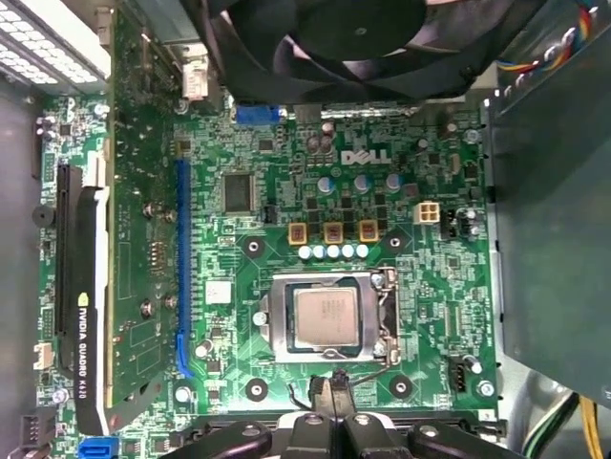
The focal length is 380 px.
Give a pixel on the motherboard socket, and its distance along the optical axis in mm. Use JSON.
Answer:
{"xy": [278, 320], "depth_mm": 195}

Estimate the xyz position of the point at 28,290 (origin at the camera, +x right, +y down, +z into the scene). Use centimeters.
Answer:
(-15.0, 3.0, 20.1)

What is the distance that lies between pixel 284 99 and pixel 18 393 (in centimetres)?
20.3

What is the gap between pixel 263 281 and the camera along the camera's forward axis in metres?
0.20

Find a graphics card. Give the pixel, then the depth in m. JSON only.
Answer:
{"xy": [81, 316], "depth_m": 0.132}

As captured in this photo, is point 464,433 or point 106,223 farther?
point 106,223

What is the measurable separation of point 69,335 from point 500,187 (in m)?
0.24

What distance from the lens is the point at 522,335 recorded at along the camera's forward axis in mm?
185

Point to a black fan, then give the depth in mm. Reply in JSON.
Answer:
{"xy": [353, 39], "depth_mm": 112}

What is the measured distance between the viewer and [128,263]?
0.465 feet

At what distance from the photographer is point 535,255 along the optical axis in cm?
17.3

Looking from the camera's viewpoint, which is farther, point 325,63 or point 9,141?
point 9,141

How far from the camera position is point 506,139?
194 mm

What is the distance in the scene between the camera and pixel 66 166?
197 millimetres

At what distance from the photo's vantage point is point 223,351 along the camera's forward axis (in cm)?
19.9

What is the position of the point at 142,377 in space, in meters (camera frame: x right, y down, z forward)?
(-0.066, 0.058, 0.151)

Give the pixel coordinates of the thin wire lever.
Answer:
(364,380)

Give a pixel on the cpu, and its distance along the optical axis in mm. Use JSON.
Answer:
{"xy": [325, 318], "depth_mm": 193}

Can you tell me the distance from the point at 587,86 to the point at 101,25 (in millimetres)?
182

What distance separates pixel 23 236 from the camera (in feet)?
0.66

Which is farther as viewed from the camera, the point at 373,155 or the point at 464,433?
the point at 373,155

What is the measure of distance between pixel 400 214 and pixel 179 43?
136 millimetres
